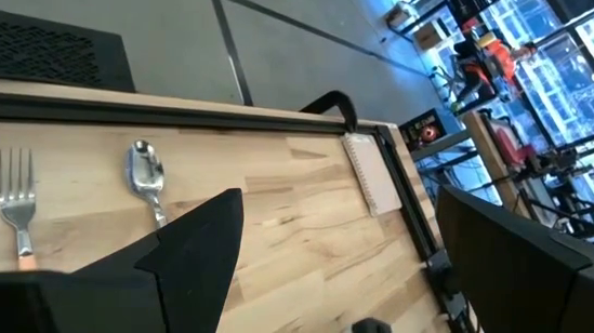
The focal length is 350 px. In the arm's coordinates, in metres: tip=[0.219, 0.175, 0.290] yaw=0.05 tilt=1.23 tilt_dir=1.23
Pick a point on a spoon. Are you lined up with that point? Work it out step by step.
Spoon: at (144, 169)
Going straight down, the gripper lands: below the picture
Offset right in the picture ≈ 0.023 m
Offset up in the picture ≈ 0.165 m
Picture right, in the arm's axes = (cos(yaw), sin(yaw)) = (cos(0.05), sin(0.05)) = (0.999, 0.050)
Picture up, in the arm's axes = (-sin(yaw), cos(yaw)) = (-0.050, 0.999)
Move = offset right × picture right + offset up × picture up = 0.023 × (0.999, 0.050) + 0.165 × (-0.050, 0.999) = (0.015, 0.166) m
Goal = tip + move = (0.219, 0.175) + (0.015, 0.166) = (0.234, 0.341) m
Distance to move = √(0.015² + 0.166²) = 0.167 m
Lined up (within 0.02 m)? 0.167 ≥ 0.02, so no
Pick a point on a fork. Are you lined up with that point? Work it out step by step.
Fork: at (14, 196)
Going straight down, the gripper lands: below the picture
Offset right in the picture ≈ -0.064 m
Offset up in the picture ≈ 0.101 m
Picture right, in the arm's axes = (cos(yaw), sin(yaw)) = (cos(0.05), sin(0.05)) = (0.999, 0.050)
Picture up, in the arm's axes = (-sin(yaw), cos(yaw)) = (-0.050, 0.999)
Move = offset right × picture right + offset up × picture up = -0.064 × (0.999, 0.050) + 0.101 × (-0.050, 0.999) = (-0.069, 0.098) m
Goal = tip + move = (0.219, 0.175) + (-0.069, 0.098) = (0.150, 0.273) m
Distance to move = √((-0.069)² + 0.098²) = 0.120 m
Lined up (within 0.02 m)? 0.120 ≥ 0.02, so no
